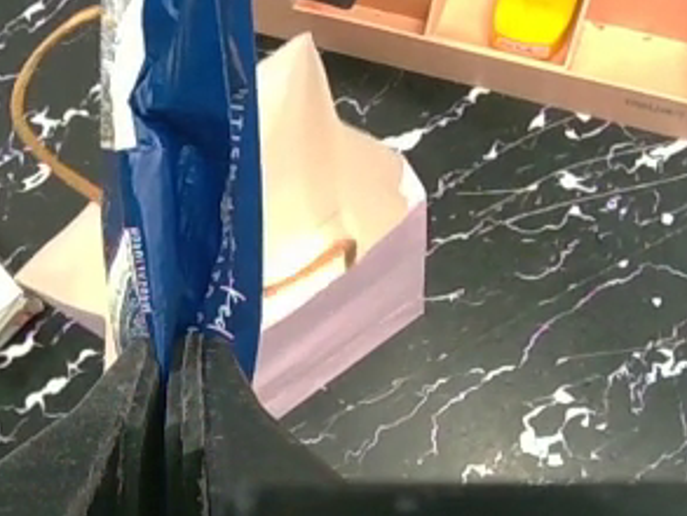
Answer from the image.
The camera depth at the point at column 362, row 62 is 23.1 inches.
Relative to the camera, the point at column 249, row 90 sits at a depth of 5.1 inches.
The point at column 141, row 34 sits 4.8 inches from the camera.
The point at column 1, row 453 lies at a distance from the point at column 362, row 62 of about 12.9 inches.
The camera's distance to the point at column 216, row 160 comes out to 5.1 inches.
